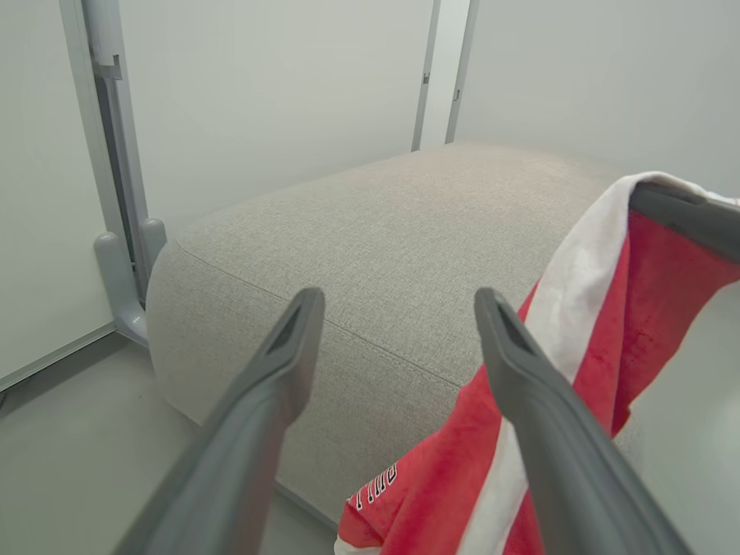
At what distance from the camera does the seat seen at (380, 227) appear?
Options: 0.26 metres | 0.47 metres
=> 0.47 metres
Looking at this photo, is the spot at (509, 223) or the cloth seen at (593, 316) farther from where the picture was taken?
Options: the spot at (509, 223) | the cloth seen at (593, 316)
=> the spot at (509, 223)
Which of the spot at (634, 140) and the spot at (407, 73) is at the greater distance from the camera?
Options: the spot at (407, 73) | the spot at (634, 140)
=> the spot at (407, 73)
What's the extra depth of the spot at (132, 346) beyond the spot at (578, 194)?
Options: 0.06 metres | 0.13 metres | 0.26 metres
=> 0.13 metres
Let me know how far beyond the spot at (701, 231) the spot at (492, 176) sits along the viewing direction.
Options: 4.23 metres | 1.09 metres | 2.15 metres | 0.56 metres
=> 0.56 metres
